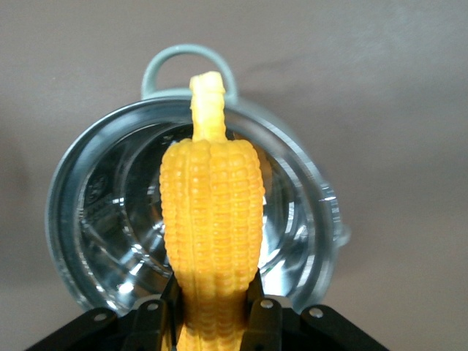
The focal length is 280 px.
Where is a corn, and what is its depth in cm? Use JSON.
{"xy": [212, 189], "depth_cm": 12.2}
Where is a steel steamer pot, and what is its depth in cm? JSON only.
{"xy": [104, 226], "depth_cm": 27.9}
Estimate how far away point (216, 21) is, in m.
0.30
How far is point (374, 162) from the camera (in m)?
0.33
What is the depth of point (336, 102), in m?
0.32
